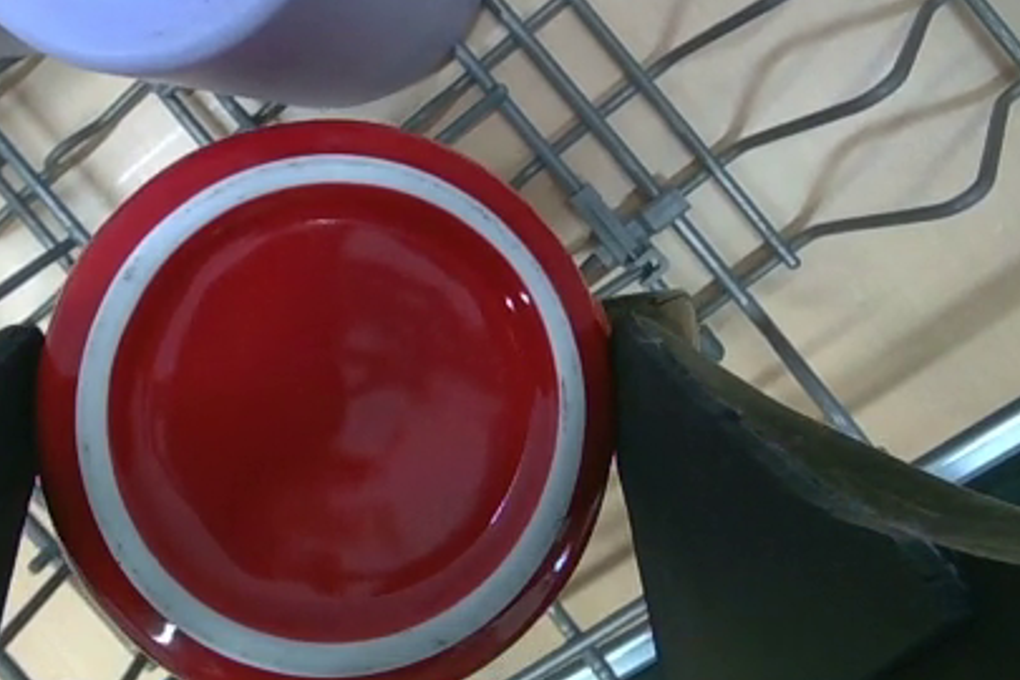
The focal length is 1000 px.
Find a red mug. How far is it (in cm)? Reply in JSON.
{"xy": [323, 426], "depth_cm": 13.5}
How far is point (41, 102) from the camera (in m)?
0.287
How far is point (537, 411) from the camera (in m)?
0.134
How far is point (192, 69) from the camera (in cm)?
14.3
